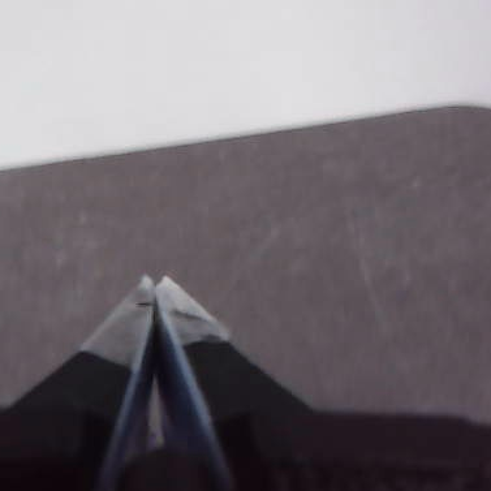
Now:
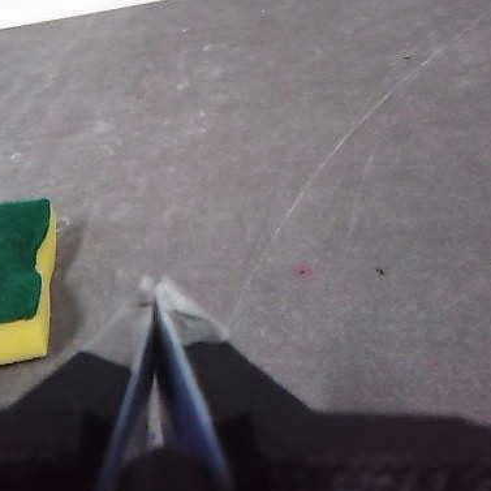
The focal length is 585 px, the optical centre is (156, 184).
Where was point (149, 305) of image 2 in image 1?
on the gripper
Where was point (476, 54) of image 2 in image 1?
[303, 232]
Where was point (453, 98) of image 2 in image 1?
[287, 276]
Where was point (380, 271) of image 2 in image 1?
hidden
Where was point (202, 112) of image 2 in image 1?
[79, 287]
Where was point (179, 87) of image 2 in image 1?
[57, 259]
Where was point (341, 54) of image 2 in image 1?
[199, 228]
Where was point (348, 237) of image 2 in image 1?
hidden
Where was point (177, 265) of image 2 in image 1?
hidden
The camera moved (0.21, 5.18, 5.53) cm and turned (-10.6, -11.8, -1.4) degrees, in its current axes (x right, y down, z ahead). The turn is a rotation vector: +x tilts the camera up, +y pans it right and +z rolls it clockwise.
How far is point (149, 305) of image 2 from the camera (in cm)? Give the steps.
Match in image 1: it moves with the camera, so can't triangulate
Estimated depth ≈ 11.7 cm
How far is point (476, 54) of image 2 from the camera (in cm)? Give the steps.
Match in image 1: (303, 232)
Lens distortion: small
With the camera's turn undone = (303, 232) rotated by (10.6, 11.8, 1.4) degrees = (441, 128)
Shift in y = 128 - 54 = 74 px
Pixels from centre = 128 - 184 = -56 px
Depth = (focal length × move down - pixels from centre × move ahead) / shift = (585 × 5.18 - (-56) × 5.53) / 74 = (3030.3 - (-309.68)) / 74 = 3339.98 / 74 = 45.1 cm
